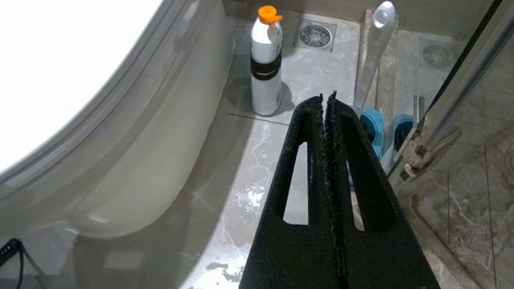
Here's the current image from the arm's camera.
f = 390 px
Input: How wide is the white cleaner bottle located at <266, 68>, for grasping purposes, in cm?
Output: about 5.2cm
